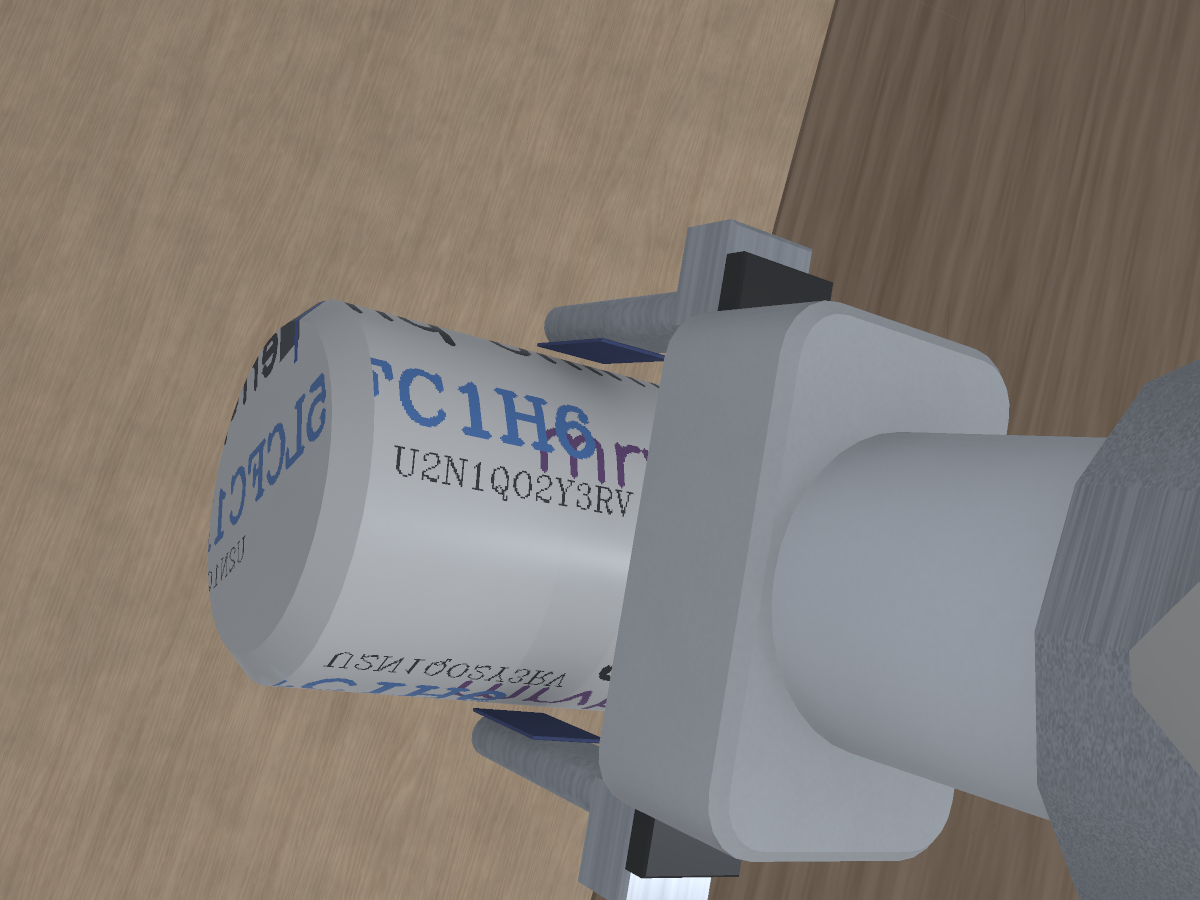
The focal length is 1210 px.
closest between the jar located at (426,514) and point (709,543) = Point (709,543).
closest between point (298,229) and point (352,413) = Point (352,413).
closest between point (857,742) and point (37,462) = Point (857,742).
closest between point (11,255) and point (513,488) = Point (513,488).
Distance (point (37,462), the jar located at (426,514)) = 134.1 centimetres.
